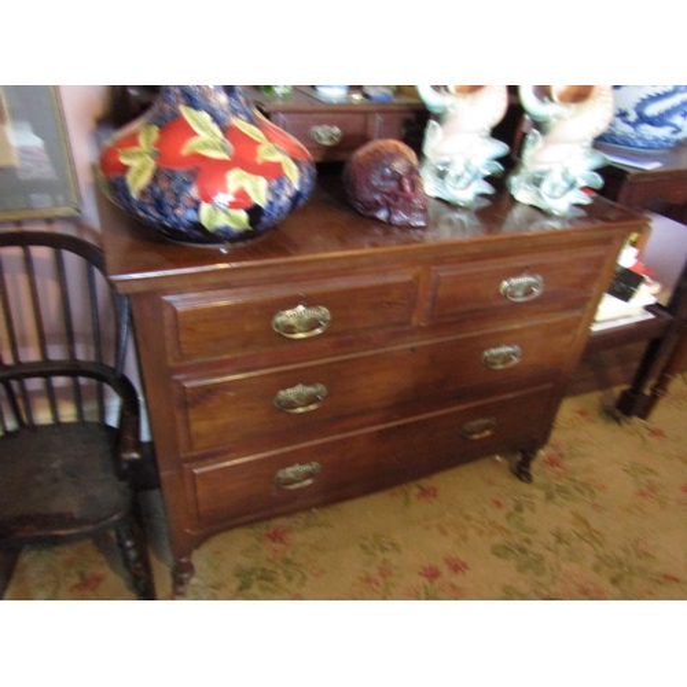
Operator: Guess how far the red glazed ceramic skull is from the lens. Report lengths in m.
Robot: 1.40 m
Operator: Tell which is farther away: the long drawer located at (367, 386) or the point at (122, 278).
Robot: The long drawer located at (367, 386)
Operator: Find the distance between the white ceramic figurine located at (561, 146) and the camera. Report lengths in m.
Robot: 1.53 m
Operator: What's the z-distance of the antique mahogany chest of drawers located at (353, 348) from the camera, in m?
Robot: 1.48 m
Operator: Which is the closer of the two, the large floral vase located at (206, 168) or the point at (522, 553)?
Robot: The large floral vase located at (206, 168)
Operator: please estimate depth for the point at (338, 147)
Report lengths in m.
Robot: 1.56 m
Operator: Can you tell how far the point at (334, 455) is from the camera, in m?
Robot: 1.65 m
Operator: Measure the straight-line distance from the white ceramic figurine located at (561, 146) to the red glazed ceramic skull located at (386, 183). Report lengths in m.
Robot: 0.39 m
